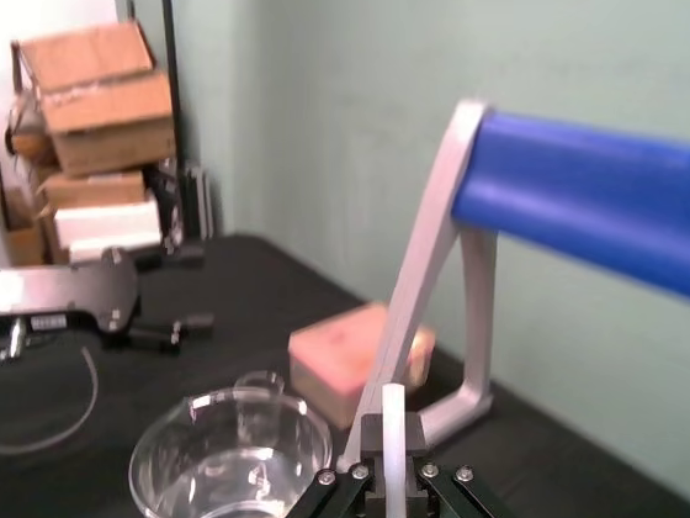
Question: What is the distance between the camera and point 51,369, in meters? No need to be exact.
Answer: Seen from the camera, point 51,369 lies at a depth of 0.48 meters.

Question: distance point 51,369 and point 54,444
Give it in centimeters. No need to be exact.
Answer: As the crow flies, point 51,369 to point 54,444 is 11 centimeters.

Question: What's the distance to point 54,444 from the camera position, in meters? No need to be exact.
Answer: Measured from the camera, point 54,444 is 0.39 meters away.

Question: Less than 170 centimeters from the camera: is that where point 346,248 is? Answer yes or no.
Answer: yes

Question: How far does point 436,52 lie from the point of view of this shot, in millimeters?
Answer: Seen from the camera, point 436,52 lies at a depth of 794 millimeters.

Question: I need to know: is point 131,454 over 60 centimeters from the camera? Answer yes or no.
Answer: no

